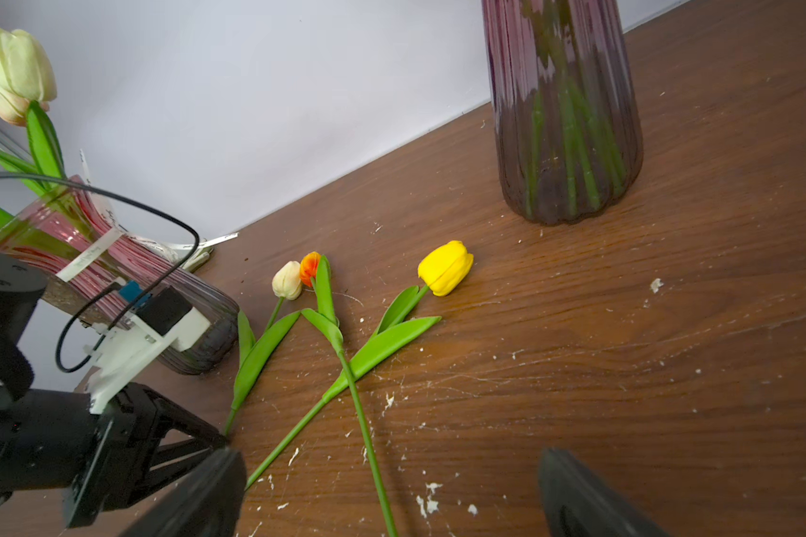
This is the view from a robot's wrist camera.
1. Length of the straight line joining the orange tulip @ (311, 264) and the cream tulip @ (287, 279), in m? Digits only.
0.034
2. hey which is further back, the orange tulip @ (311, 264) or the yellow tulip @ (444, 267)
orange tulip
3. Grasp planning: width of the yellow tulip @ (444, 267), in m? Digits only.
0.043
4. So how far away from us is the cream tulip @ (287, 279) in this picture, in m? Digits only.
0.385
